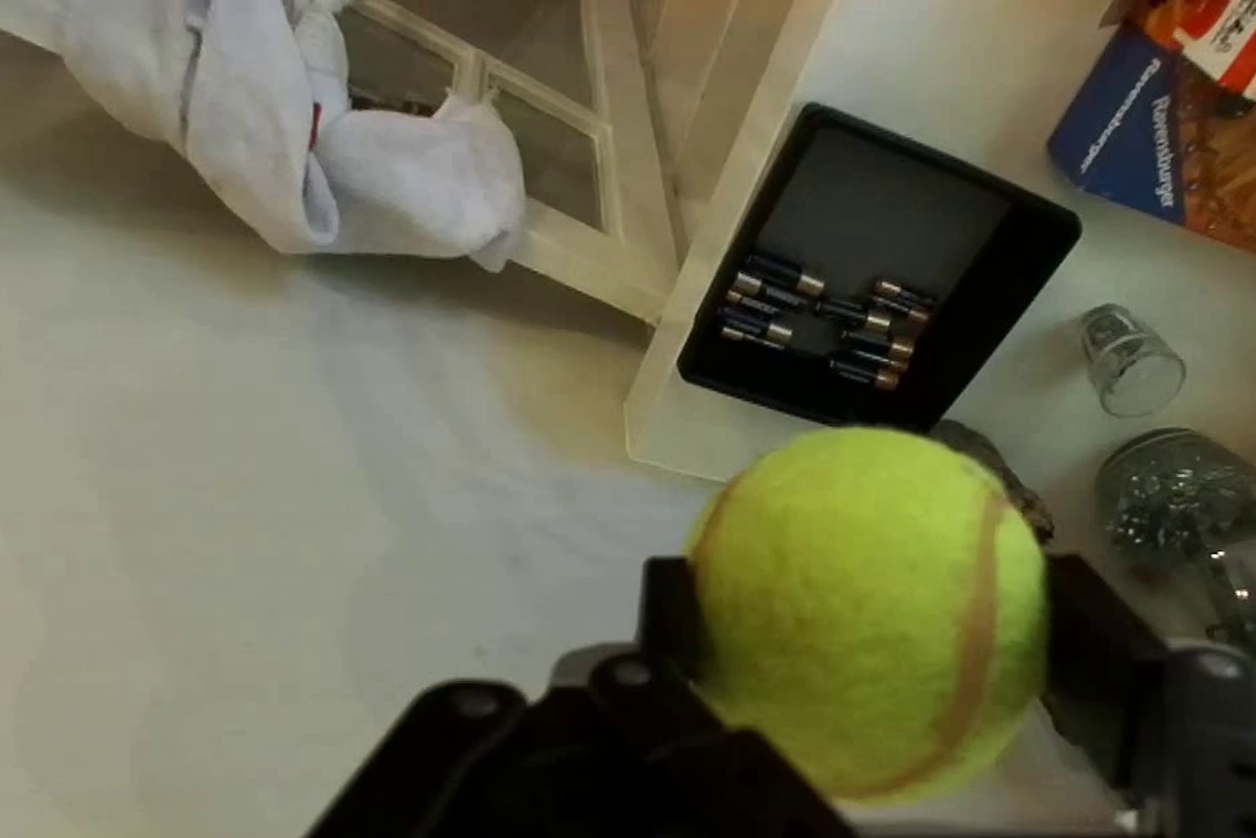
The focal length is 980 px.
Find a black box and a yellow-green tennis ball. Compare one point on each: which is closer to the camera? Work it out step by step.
Black box: pixel (897, 200), depth ≈ 53.6 cm
Yellow-green tennis ball: pixel (870, 640), depth ≈ 14.1 cm
Comparison: 14.1 < 53.6
Closer: yellow-green tennis ball
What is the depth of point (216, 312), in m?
0.602
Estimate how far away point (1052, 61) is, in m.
0.507
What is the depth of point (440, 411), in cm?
62.2
